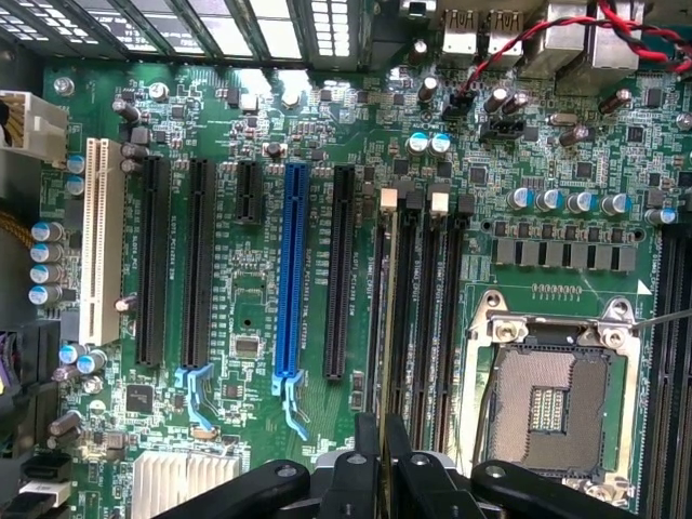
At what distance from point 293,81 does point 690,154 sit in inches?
6.94

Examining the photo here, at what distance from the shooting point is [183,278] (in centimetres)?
18.9

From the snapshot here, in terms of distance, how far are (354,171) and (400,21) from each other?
0.205 ft

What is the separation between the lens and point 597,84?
17.1 cm

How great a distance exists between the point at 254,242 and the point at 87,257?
69 mm

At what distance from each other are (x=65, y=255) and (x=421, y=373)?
6.57 inches

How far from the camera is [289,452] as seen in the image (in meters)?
0.192

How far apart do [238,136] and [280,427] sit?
5.17 inches

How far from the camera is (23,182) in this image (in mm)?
184

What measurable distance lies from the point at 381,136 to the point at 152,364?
141mm

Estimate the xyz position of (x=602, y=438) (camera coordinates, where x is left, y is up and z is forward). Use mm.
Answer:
(-115, -78, 188)

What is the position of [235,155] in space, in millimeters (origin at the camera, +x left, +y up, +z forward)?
(49, 48, 188)

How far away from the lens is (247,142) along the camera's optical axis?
18.7 centimetres

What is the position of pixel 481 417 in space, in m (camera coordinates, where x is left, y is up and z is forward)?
(-0.054, -0.061, 0.167)

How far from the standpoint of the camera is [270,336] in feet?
0.624

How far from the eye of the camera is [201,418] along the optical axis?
176 mm

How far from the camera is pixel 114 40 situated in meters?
0.171

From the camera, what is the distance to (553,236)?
0.186 meters
